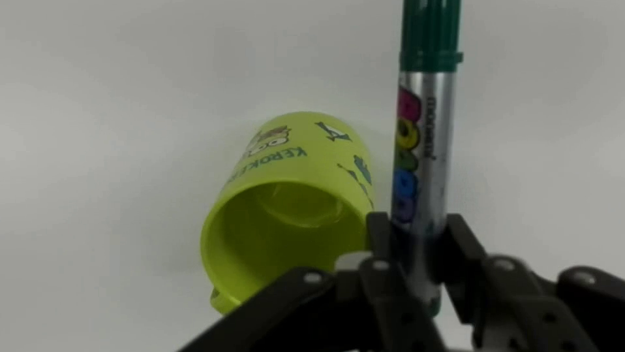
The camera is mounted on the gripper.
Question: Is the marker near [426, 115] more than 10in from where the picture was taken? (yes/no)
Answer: No.

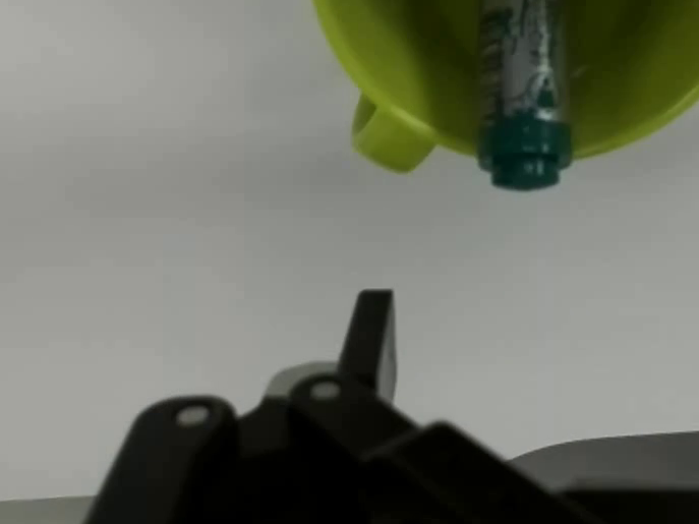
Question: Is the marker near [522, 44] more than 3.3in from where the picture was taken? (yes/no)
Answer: Yes.

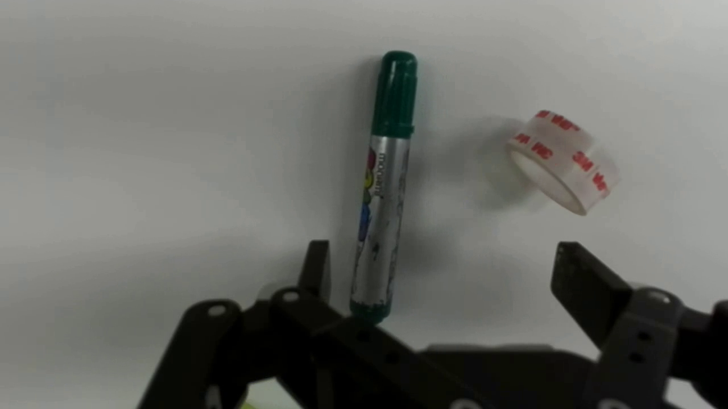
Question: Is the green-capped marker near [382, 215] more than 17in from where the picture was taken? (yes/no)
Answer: No.

